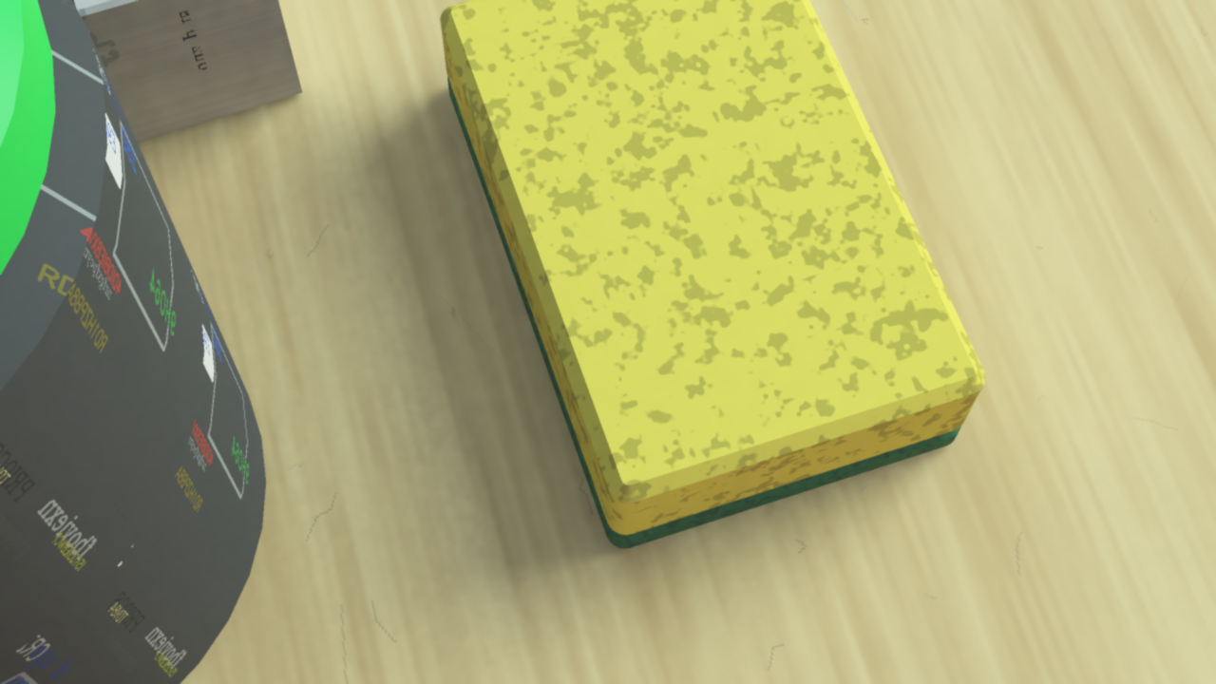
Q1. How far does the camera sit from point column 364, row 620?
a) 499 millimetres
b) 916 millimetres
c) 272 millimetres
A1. c

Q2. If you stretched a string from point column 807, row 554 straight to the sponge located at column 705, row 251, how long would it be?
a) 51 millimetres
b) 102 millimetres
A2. a

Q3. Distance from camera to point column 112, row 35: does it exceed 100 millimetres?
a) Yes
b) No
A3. a

